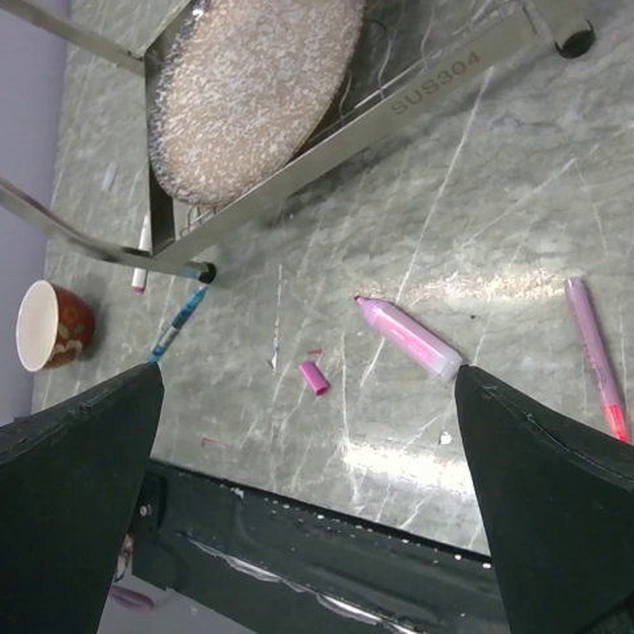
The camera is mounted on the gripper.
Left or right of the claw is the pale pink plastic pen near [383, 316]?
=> right
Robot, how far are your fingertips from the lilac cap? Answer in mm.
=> 292 mm
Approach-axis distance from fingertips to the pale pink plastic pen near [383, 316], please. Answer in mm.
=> 173 mm
